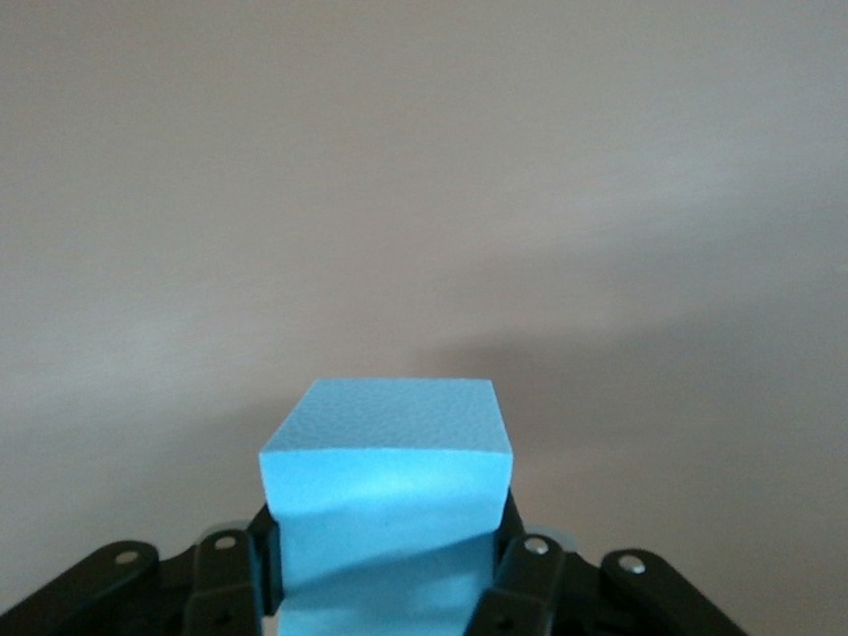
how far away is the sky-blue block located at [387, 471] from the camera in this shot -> Looking through the camera, the sky-blue block located at [387, 471] is about 0.125 metres away.
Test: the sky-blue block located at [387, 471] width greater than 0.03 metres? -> Yes
